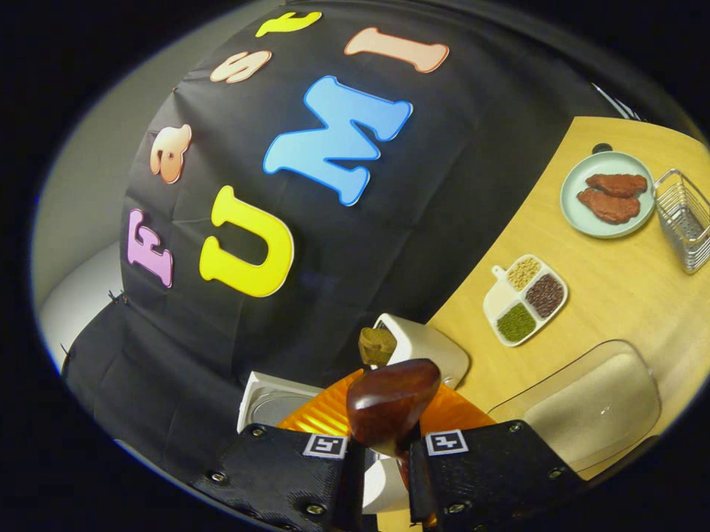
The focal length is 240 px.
How far apart, point to point, are the spot at pixel [573, 254] and the spot at pixel [317, 120]?
A. 114.9 cm
B. 37.7 cm
C. 65.8 cm
D. 200.6 cm
C
From the camera, how far is the spot at pixel [211, 261]?
A. 66.9 cm
B. 280.2 cm
C. 136.9 cm
A
The spot at pixel [573, 254] or the spot at pixel [317, 120]: which one is nearer the camera?
A. the spot at pixel [317, 120]
B. the spot at pixel [573, 254]
B
the depth at the spot at pixel [458, 174]?
A. 10.2 cm
B. 30.1 cm
C. 17.6 cm
D. 51.5 cm
D
Is distance camera to the spot at pixel [373, 336] smaller than 100 cm?
A. Yes
B. No
A
What's the camera depth reading for the spot at pixel [430, 414]?
A. 8.1 cm
B. 17.3 cm
A
How far into the scene is the spot at pixel [308, 302], counting from the camera?
A. 143.7 cm
B. 296.2 cm
C. 69.7 cm
D. 610.7 cm
C
